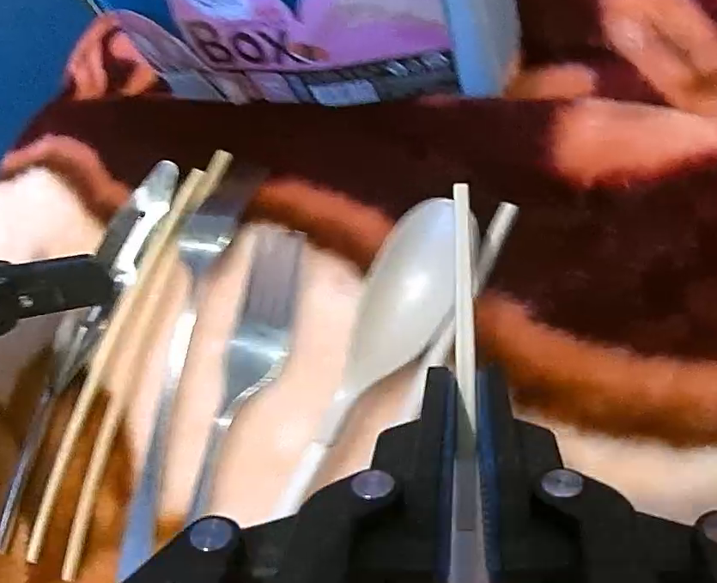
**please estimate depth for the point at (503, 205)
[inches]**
6.3 inches

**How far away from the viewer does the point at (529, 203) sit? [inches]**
6.2 inches

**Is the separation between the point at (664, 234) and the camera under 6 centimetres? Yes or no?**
No

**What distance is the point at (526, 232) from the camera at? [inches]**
6.1 inches

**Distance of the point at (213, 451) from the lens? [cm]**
16.5 centimetres

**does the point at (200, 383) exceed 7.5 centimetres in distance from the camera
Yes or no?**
Yes

